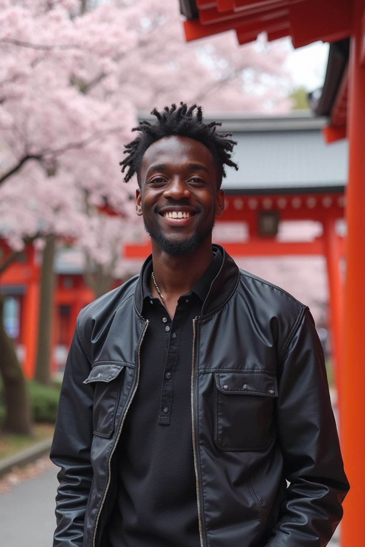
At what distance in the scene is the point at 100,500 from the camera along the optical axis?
1637mm

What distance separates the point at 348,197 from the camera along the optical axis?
3.77m

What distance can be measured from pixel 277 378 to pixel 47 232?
7.73 m

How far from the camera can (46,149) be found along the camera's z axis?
7121 millimetres

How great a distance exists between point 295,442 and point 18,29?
15.9 ft

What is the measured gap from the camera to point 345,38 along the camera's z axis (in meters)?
4.25

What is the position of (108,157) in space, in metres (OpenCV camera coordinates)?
(-1.02, -1.61, 8.59)

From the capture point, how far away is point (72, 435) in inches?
71.1

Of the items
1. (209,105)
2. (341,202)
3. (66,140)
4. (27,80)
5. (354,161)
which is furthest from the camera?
(209,105)

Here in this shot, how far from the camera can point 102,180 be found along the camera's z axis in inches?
352

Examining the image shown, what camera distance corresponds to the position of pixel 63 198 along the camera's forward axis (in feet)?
28.8

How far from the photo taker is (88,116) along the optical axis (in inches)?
290

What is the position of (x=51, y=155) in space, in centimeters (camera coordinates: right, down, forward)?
(-153, -138, 719)

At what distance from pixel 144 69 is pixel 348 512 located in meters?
12.2

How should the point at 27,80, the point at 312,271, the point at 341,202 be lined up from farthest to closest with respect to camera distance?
the point at 312,271, the point at 341,202, the point at 27,80

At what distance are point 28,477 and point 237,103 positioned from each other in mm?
12678

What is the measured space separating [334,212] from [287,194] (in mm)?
974

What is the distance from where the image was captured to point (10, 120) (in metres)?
6.08

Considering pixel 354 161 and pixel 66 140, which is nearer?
pixel 354 161

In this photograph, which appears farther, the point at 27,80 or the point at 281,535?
the point at 27,80

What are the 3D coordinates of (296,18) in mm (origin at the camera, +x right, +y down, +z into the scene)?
(698, -1566, 3787)

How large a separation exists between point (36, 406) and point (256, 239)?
434 centimetres

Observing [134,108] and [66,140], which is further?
[134,108]
